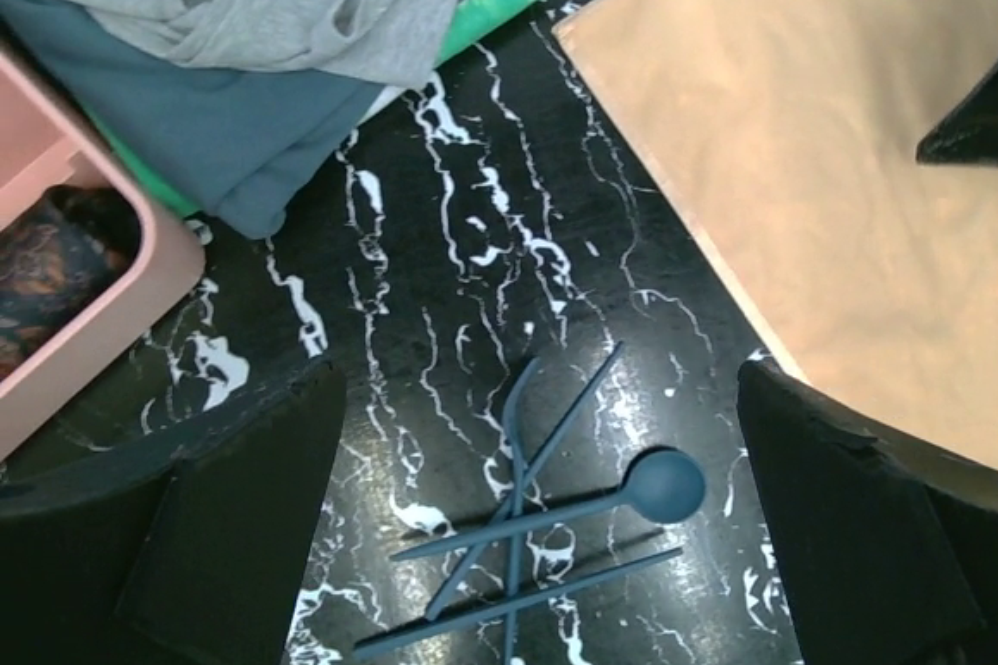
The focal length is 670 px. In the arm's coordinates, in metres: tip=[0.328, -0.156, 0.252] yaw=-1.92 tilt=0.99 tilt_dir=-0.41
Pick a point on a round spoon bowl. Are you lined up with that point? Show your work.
Round spoon bowl: pixel (666, 484)
Going straight down, the gripper lands at: (509, 372)
Error right in the picture ≈ 0.090 m
Error up in the picture ≈ -0.062 m
Picture right, in the arm's axes = (cos(yaw), sin(yaw)) = (cos(-1.92), sin(-1.92)) = (-0.342, -0.940)
Picture up, in the arm's axes = (-sin(yaw), cos(yaw)) = (0.940, -0.342)
Move = error right × picture right + error up × picture up = 0.090 × (-0.342, -0.940) + (-0.062) × (0.940, -0.342) = (-0.089, -0.063) m
Target = tip + move = (0.328, -0.156) + (-0.089, -0.063) = (0.239, -0.219) m
Length of the move = √((-0.089)² + (-0.063)²) = 0.109 m
Lined up (within 0.02 m)? 0.109 ≥ 0.02, so no
